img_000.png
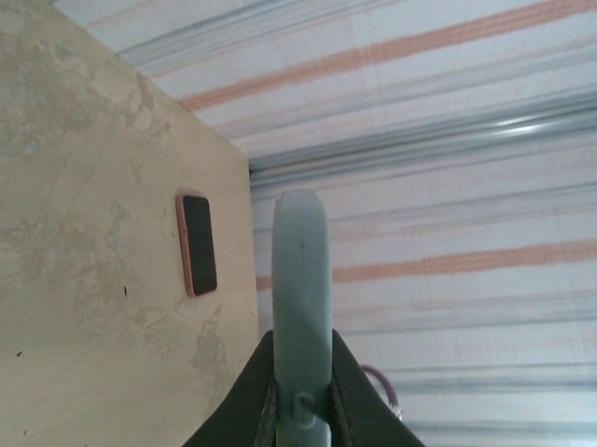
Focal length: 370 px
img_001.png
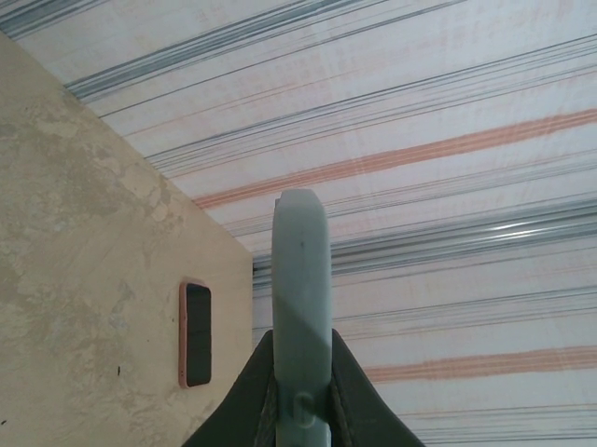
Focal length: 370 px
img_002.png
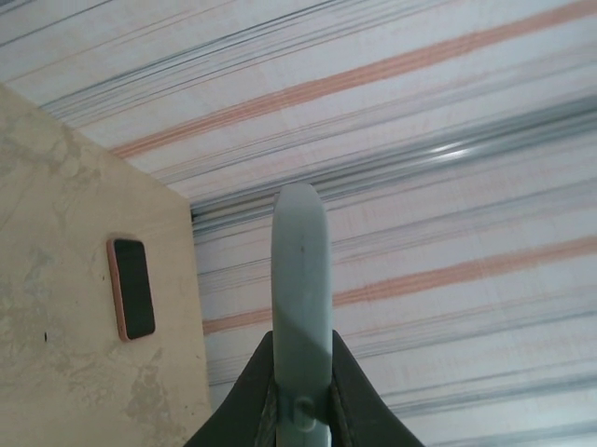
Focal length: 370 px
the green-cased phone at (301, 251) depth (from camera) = 7.2 cm
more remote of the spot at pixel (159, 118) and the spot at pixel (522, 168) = the spot at pixel (522, 168)
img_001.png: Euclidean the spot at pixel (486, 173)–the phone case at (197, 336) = 52.9 cm
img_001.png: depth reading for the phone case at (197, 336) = 54.3 cm
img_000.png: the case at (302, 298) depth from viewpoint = 7.2 cm
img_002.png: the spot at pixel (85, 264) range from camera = 46.9 cm
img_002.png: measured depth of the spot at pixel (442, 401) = 66.8 cm
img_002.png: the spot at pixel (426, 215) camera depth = 75.9 cm
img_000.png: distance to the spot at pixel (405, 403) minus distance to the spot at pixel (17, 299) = 40.7 cm
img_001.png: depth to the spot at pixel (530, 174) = 60.3 cm
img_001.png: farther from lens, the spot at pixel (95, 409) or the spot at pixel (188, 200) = the spot at pixel (188, 200)
